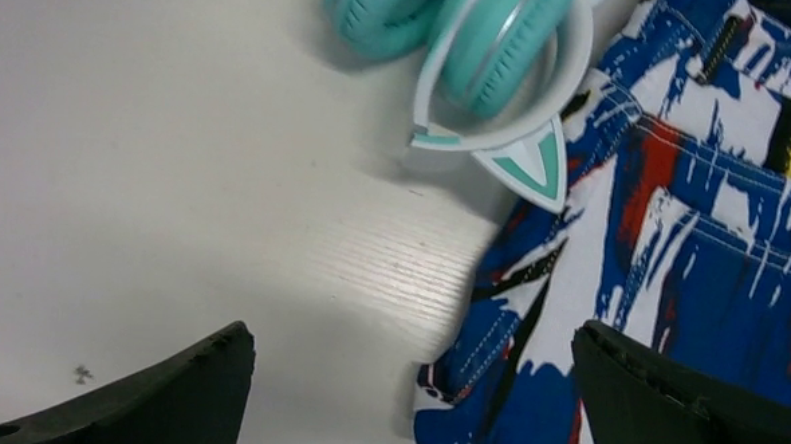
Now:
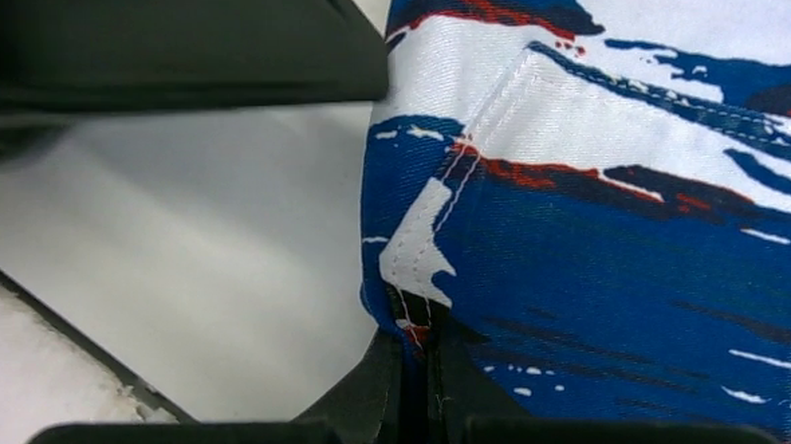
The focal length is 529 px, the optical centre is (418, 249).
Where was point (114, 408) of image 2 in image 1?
out of view
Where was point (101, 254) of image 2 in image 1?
out of view
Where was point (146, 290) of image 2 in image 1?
out of view
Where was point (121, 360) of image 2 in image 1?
out of view
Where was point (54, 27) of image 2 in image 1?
moved
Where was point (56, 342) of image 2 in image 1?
out of view
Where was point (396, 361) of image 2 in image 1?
on the gripper
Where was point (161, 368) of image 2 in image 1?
out of view
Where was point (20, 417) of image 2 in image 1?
out of view
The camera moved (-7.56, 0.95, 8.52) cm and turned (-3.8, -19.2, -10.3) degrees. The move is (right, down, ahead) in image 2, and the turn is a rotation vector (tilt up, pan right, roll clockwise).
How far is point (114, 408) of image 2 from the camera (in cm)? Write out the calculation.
In image 1: out of view, so can't triangulate
Depth: about 26.6 cm
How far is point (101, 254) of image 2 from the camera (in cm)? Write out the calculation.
In image 1: out of view, so can't triangulate
Depth: about 27.6 cm
